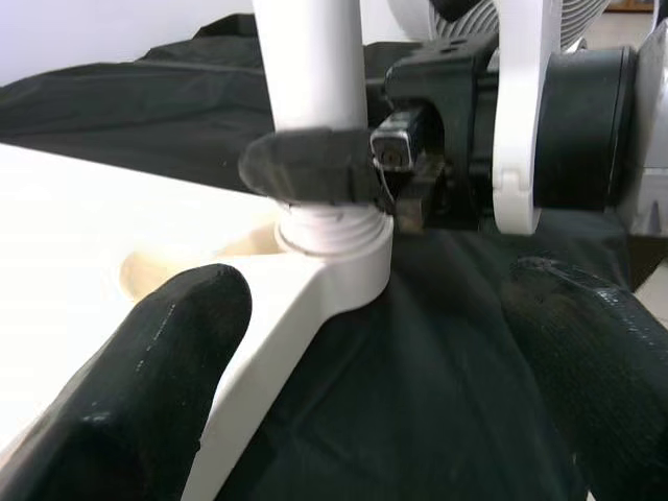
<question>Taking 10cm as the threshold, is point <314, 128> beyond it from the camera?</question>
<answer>Yes</answer>
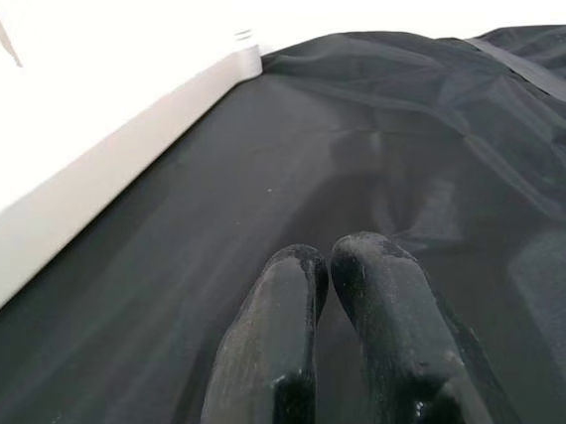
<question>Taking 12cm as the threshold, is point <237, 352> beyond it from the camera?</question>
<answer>No</answer>
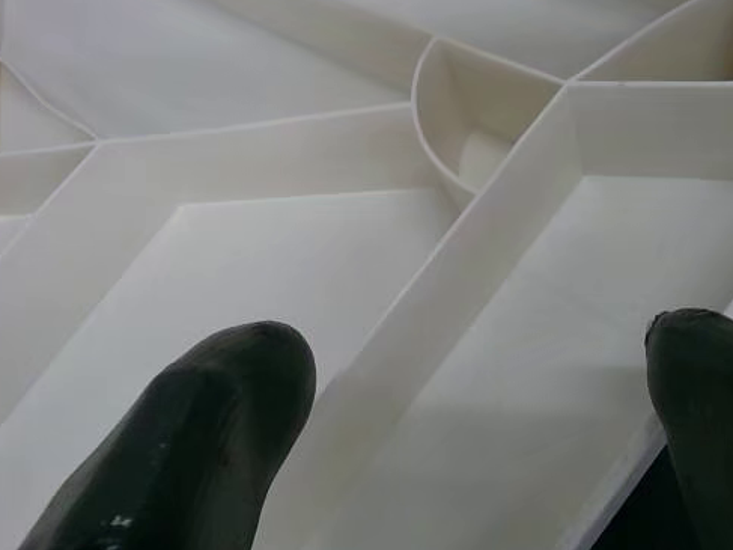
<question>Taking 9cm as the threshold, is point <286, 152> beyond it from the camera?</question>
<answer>Yes</answer>
